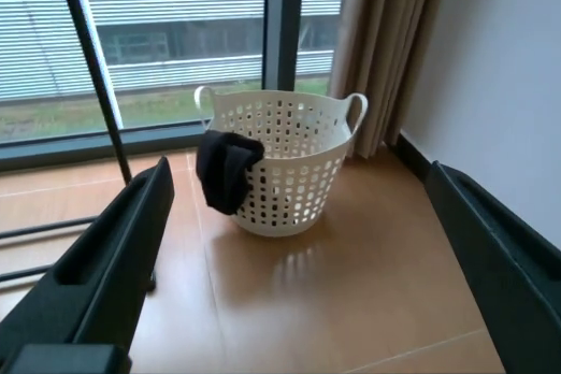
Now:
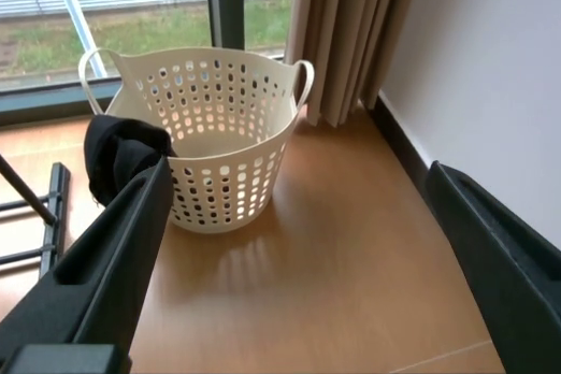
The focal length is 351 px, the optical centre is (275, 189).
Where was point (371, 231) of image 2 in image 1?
[409, 236]
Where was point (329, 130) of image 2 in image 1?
[362, 161]
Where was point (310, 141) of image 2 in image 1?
[347, 170]
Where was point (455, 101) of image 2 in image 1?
[468, 127]
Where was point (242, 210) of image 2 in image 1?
[307, 212]
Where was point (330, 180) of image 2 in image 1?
[368, 198]
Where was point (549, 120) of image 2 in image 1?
[545, 128]
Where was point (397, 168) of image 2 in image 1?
[422, 189]
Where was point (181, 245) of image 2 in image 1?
[252, 248]
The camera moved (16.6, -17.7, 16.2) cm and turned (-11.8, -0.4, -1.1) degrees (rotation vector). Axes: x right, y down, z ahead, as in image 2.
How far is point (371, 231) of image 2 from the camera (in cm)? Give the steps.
Match in image 1: (409, 236)
Lens distortion: small
With the camera's turn undone = (409, 236) rotated by (11.8, 0.4, 1.1) degrees = (411, 166)
Parallax in y = 166 - 231 = -65 px
Pixels from centre = 166 - 189 = -23 px
Depth = (focal length · move down - pixels from centre · move ahead) / parallax = (351 · (-17.7) - (-23) · 16.2) / (-65) = (-6212.7 - (-372.6)) / (-65) = -5840.1 / (-65) = 89.8 cm
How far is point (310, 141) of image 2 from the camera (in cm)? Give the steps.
Match in image 1: (347, 170)
Lens distortion: small
With the camera's turn undone = (347, 170) rotated by (11.8, 0.4, 1.1) degrees = (353, 97)
Parallax in y = 97 - 141 = -44 px
Pixels from centre = 97 - 189 = -92 px
Depth = (focal length · move down - pixels from centre · move ahead) / parallax = (351 · (-17.7) - (-92) · 16.2) / (-44) = (-6212.7 - (-1490.4)) / (-44) = -4722.3 / (-44) = 107.3 cm
